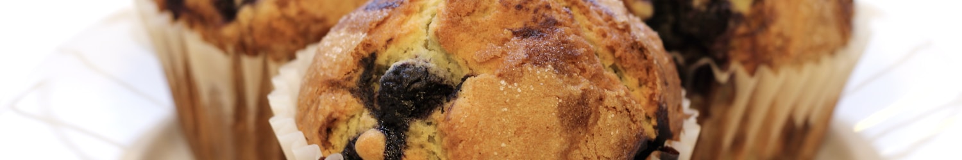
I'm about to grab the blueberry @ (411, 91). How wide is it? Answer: 1.3 cm
